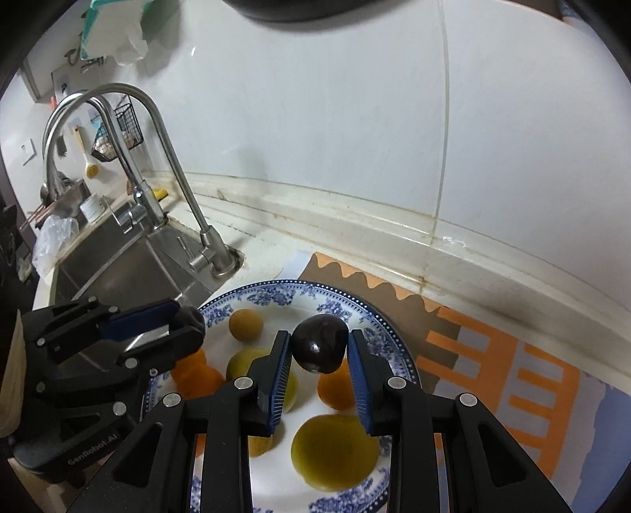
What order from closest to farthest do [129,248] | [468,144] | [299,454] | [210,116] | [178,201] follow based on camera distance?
1. [299,454]
2. [468,144]
3. [210,116]
4. [129,248]
5. [178,201]

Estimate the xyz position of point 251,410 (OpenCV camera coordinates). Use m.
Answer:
(-0.022, 0.046, 0.069)

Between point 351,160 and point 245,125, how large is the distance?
13.9cm

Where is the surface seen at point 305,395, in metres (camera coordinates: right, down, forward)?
(-0.010, 0.087, 0.156)

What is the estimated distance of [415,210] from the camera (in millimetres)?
191

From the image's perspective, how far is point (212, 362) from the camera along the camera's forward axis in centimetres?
18.1

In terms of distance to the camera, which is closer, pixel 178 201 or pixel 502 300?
pixel 502 300

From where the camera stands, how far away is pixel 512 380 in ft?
0.426

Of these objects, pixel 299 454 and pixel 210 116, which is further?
pixel 210 116

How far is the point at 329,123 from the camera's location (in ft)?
0.588

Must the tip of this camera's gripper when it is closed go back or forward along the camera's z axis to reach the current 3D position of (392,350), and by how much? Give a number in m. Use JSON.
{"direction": "forward", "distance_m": 0.032}

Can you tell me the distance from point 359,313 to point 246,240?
0.613 feet

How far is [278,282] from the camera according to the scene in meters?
0.223

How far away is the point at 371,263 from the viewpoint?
0.234 m

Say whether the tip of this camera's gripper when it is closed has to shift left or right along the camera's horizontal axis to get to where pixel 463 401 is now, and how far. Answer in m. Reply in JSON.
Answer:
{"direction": "right", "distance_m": 0.047}

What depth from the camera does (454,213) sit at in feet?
0.552

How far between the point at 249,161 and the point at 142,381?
26.8cm

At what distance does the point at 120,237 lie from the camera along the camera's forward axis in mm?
447

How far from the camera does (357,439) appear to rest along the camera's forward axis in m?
0.098

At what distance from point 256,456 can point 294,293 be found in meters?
0.139

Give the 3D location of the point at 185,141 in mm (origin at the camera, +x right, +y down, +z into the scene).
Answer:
(-232, -225, 329)

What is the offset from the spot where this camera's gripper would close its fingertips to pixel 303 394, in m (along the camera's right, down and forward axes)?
(-0.013, 0.051, 0.028)

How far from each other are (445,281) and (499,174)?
10.6 centimetres

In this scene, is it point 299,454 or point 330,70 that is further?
point 330,70

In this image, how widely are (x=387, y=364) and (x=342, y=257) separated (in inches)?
6.44

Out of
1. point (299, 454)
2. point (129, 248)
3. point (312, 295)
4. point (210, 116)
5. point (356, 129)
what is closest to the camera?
point (299, 454)

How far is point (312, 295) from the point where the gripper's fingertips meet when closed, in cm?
8.3
